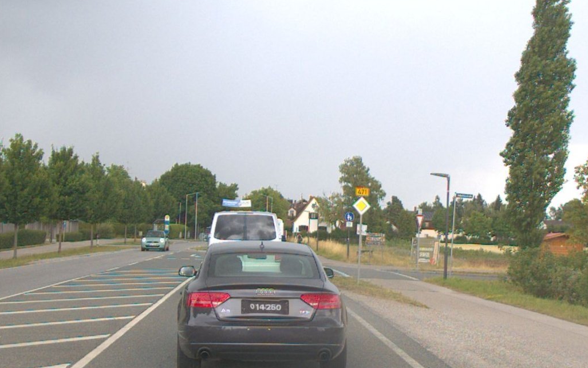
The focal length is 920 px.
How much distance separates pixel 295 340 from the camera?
8786mm

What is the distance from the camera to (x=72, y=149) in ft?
212

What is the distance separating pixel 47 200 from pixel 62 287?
29.1m

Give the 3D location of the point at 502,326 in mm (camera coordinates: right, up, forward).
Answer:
(3991, -2597, 17713)

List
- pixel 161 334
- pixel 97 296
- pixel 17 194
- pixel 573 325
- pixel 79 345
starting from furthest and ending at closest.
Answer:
pixel 17 194 > pixel 97 296 > pixel 573 325 > pixel 161 334 > pixel 79 345

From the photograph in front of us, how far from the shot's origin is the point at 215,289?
895cm

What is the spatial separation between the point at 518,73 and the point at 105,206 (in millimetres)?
37594

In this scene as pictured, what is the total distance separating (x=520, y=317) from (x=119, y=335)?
1026 centimetres

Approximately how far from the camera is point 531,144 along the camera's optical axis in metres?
49.0

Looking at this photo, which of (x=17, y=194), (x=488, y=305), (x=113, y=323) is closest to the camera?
(x=113, y=323)

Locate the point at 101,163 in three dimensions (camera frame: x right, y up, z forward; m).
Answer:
(-16.02, 1.67, 76.61)

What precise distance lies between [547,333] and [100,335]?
26.8 ft

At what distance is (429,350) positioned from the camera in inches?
479

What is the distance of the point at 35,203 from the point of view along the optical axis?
2034 inches

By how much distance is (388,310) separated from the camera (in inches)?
760

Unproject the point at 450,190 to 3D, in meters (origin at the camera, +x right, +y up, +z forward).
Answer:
(6.04, -0.24, 35.84)

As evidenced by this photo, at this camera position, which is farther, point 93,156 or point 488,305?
point 93,156

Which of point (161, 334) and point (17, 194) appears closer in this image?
point (161, 334)

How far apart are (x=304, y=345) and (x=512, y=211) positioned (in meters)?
42.2

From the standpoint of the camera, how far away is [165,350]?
11752 mm

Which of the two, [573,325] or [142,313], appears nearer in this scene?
[142,313]

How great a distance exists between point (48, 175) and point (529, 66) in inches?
1072

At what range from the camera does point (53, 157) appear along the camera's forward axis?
64491mm
